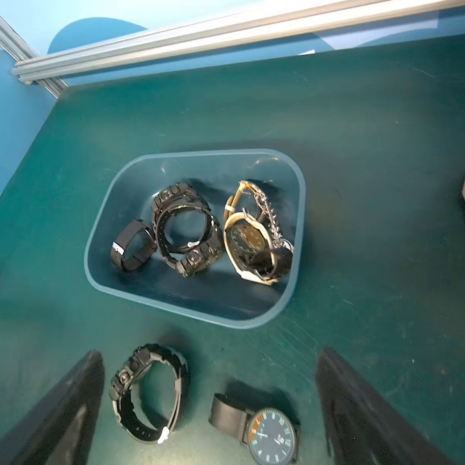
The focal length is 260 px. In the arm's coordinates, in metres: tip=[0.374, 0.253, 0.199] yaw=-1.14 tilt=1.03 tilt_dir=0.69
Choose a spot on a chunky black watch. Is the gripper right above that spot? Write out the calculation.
Chunky black watch: at (150, 354)
Where the gripper would land: (280, 377)
Error right in the picture ≈ -0.119 m
Error up in the picture ≈ 0.017 m
Picture right, in the arm's axes = (cos(yaw), sin(yaw)) = (cos(-1.14), sin(-1.14)) = (0.418, -0.909)
Picture up, in the arm's axes = (-sin(yaw), cos(yaw)) = (0.909, 0.418)
Move = error right × picture right + error up × picture up = -0.119 × (0.418, -0.909) + 0.017 × (0.909, 0.418) = (-0.034, 0.115) m
Goal = tip + move = (0.374, 0.253) + (-0.034, 0.115) = (0.340, 0.368) m
Distance to move = √((-0.034)² + 0.115²) = 0.120 m
Lined up (within 0.02 m)? 0.120 ≥ 0.02, so no
